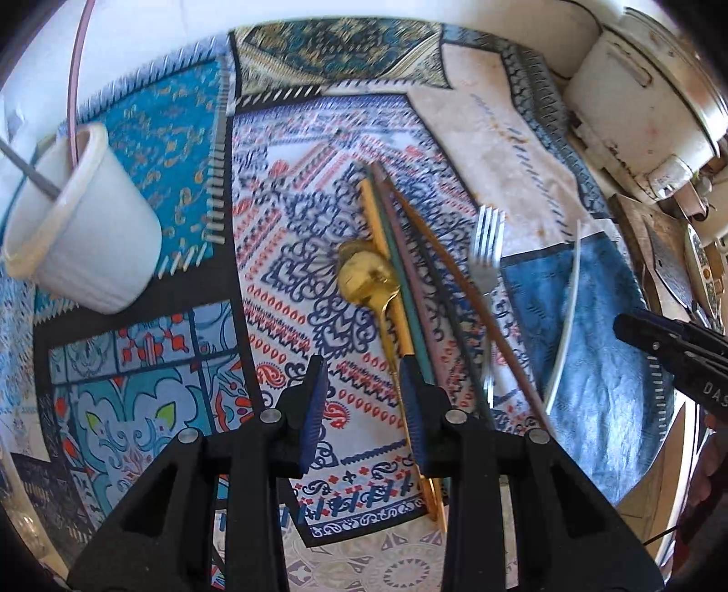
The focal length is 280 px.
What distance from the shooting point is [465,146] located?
21.1 centimetres

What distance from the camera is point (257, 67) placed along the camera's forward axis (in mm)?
209

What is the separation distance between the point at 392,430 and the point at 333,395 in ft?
0.121

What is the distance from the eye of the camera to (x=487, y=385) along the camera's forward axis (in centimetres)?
14.9

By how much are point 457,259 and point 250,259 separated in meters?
0.127

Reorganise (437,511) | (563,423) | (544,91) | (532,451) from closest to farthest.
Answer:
(532,451)
(437,511)
(563,423)
(544,91)

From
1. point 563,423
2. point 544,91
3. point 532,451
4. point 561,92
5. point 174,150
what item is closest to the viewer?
point 532,451

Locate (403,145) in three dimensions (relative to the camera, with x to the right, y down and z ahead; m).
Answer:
(0.031, -0.118, 0.201)

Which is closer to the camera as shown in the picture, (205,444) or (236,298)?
(205,444)

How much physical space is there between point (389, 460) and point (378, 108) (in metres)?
0.270

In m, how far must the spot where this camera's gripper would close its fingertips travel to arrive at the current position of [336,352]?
0.022

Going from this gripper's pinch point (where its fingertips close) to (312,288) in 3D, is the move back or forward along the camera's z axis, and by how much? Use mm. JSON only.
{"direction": "forward", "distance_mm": 24}

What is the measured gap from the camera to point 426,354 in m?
0.149

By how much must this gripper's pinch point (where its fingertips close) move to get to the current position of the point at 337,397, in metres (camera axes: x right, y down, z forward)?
(-0.014, 0.020, 0.008)

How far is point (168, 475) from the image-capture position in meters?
0.049

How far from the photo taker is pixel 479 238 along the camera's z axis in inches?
6.94

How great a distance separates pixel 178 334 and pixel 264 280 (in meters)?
0.062

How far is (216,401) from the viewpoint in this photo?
12.7 centimetres

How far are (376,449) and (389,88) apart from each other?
0.301 meters

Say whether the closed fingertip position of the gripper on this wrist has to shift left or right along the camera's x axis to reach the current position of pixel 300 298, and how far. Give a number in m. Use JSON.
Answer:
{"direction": "left", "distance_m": 0.035}

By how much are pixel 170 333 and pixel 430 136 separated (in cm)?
24.3

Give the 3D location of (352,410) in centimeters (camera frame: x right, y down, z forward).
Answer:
(-0.6, 6.2, 13.8)

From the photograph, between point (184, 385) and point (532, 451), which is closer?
point (532, 451)

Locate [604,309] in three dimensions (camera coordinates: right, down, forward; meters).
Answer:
(0.218, 0.015, 0.183)

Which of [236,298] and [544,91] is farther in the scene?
[544,91]

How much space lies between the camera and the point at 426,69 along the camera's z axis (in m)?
0.248

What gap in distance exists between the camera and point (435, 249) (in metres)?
0.167
